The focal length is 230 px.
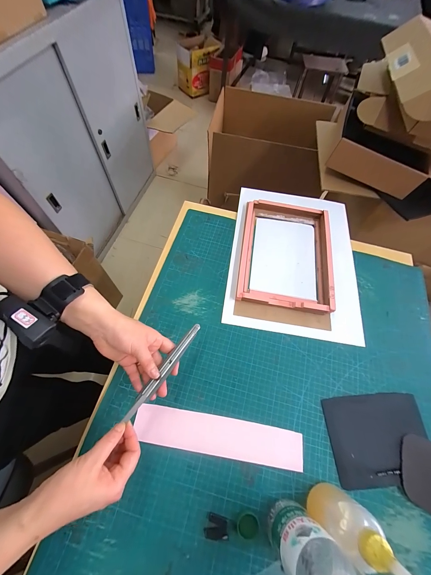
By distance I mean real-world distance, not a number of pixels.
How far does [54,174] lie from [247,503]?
4.265 ft

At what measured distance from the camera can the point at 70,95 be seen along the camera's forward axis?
0.91 m

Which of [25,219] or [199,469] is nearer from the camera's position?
[25,219]

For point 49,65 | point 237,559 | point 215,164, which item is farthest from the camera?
point 215,164

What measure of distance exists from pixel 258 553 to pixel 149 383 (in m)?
0.28

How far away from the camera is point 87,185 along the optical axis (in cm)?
115.8

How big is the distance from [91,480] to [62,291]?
0.22m

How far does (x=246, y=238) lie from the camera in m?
0.57

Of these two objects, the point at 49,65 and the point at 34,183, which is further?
the point at 34,183

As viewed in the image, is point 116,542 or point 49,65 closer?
point 116,542

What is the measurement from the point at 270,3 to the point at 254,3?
0.441 feet

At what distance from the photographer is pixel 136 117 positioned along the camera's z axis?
1.35 meters

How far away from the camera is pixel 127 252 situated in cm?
152.5

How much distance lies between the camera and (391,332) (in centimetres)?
48.9

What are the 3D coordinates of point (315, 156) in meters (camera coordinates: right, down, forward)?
(0.420, -0.551, 0.972)

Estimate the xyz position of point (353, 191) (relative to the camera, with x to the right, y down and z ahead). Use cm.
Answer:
(42.7, -29.9, 71.6)

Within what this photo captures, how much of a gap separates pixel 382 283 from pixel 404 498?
0.39m

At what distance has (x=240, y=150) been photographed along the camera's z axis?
1.08 meters

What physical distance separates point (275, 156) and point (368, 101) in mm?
463

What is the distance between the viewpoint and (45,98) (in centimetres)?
83.2

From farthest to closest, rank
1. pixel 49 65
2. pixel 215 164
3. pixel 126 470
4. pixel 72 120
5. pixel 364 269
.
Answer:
pixel 215 164 → pixel 72 120 → pixel 49 65 → pixel 364 269 → pixel 126 470

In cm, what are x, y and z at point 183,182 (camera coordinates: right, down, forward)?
(-24.6, -81.5, 178.9)

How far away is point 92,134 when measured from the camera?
1.05 metres
